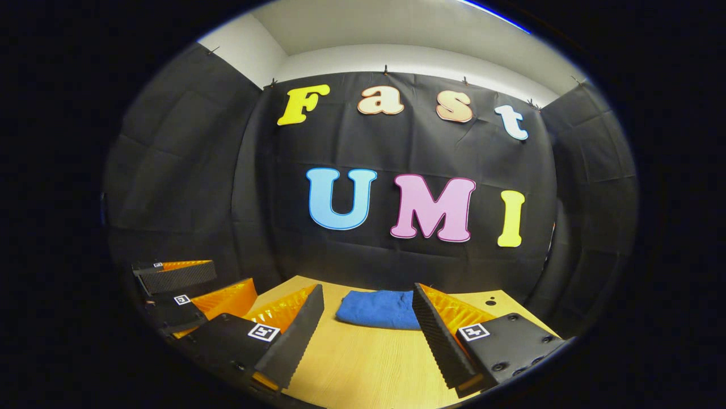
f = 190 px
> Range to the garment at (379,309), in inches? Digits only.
22.9
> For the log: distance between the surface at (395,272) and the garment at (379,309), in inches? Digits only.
9.5
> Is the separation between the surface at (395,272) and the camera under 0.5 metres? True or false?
False.
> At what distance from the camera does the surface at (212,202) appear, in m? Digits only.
0.700
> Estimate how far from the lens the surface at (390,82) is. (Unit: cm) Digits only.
76.3
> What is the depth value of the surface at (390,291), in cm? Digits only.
75.4
